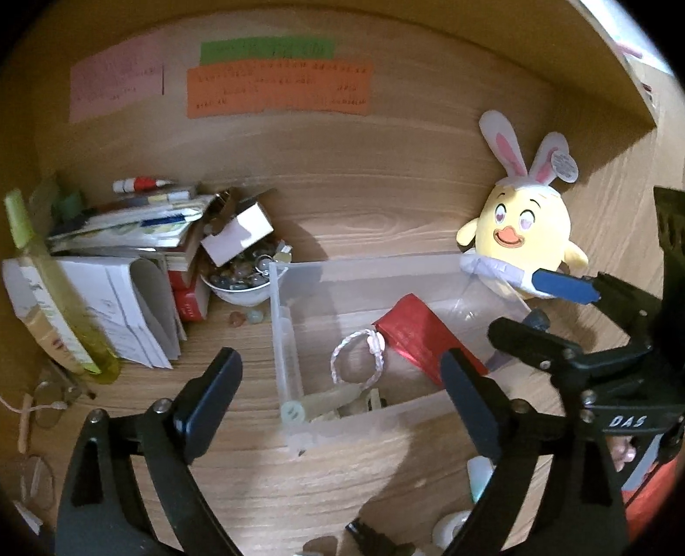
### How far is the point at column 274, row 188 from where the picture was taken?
The distance between the lens and the point at column 274, row 188 is 307 mm.

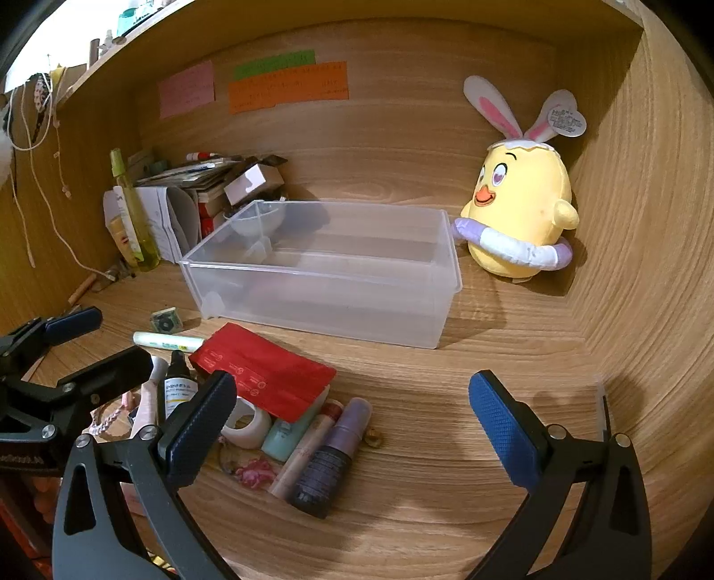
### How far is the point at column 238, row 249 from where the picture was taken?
The distance between the lens and the point at column 238, row 249 is 327 mm.

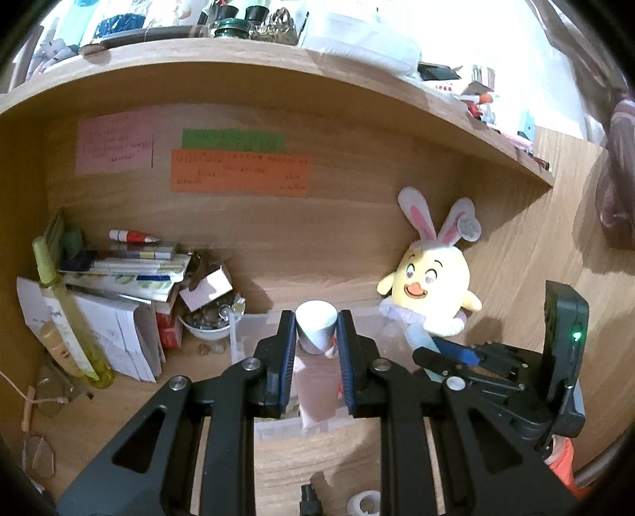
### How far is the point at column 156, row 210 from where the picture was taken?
The distance between the lens and the point at column 156, row 210 is 303 mm.

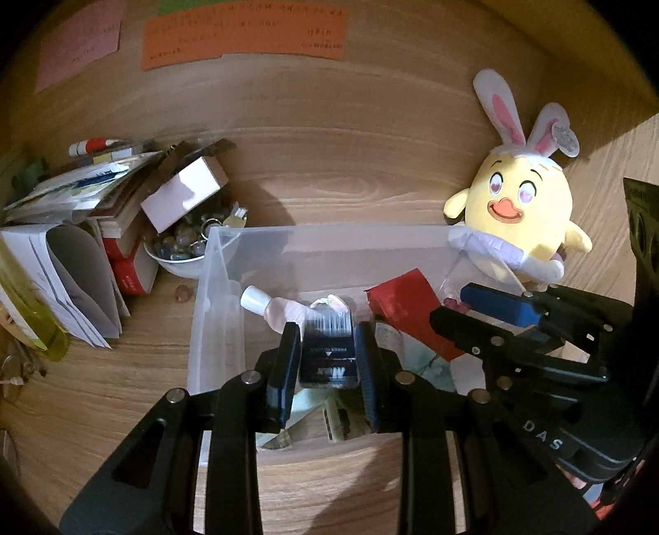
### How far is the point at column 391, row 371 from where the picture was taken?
The distance between the lens and the point at column 391, row 371 is 86 mm.

